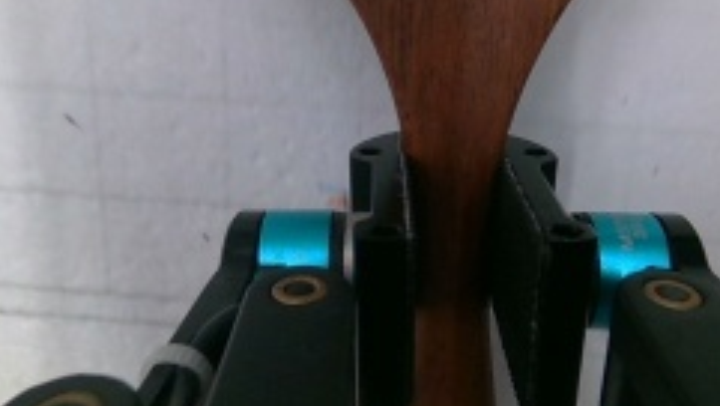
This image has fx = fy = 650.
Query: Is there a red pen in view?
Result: No.
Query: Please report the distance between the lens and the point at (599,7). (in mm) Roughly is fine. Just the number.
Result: 103
